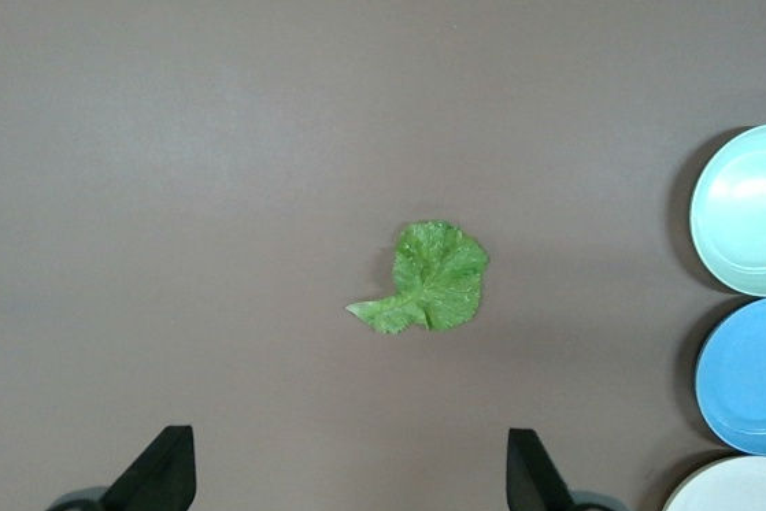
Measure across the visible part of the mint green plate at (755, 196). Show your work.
Physical size ~ 19.3 cm
Edges: (754, 128), (754, 295)
Apparent size = 295 - 128 = 167 px
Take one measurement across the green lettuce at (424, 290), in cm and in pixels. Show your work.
Physical size ~ 14.3 cm
Edges: (394, 333), (465, 234)
Apparent size = sqrt((465 - 394)**2 + (333 - 234)**2) = 122 px
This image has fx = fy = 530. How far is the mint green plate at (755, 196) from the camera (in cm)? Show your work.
Distance from the camera = focal length * physical size / apparent size = 530 * 19.3 / 167 = 61.3 cm
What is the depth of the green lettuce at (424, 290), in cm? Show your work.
Distance from the camera = focal length * physical size / apparent size = 530 * 14.3 / 122 = 62.1 cm
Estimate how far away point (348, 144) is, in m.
0.61
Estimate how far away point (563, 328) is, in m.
0.64
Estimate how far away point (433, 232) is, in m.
0.61
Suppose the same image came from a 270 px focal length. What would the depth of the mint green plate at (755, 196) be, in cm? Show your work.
Distance from the camera = focal length * physical size / apparent size = 270 * 19.3 / 167 = 31.2 cm
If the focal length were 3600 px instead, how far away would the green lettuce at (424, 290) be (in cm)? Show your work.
Distance from the camera = focal length * physical size / apparent size = 3600 * 14.3 / 122 = 422.0 cm
